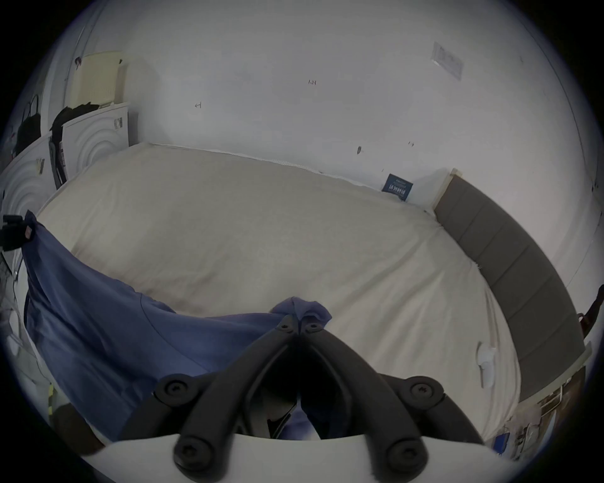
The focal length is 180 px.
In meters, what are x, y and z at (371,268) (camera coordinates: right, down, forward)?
(0.161, 0.063, 0.396)

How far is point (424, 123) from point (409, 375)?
1.126 metres

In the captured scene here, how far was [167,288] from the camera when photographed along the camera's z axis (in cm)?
24.0

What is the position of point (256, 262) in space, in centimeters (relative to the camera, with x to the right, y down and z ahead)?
(-8.8, 4.1, 33.5)

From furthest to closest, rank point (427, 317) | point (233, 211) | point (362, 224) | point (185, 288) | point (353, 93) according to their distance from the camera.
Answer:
point (353, 93)
point (362, 224)
point (233, 211)
point (427, 317)
point (185, 288)

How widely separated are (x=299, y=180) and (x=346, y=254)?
1.349ft

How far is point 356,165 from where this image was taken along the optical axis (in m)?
0.917

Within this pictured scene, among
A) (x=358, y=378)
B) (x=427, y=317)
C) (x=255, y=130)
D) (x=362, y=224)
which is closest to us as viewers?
(x=358, y=378)

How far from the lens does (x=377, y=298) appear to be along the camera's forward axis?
1.094 ft

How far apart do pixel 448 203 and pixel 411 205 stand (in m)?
0.231

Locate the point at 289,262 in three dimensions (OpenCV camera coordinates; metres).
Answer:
(-0.026, 0.042, 0.357)

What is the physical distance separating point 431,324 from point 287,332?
39.7 centimetres

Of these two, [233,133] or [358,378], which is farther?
[233,133]

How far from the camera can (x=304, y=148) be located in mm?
887

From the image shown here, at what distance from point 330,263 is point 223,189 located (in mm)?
393

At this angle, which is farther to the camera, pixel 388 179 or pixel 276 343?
pixel 388 179

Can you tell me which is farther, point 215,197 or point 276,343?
point 215,197

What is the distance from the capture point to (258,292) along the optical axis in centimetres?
29.0

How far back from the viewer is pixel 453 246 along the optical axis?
2.036 ft

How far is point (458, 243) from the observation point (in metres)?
0.650

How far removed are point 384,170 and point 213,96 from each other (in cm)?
108.4

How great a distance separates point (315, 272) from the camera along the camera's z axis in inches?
13.85

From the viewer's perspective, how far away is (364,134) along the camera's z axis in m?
0.805
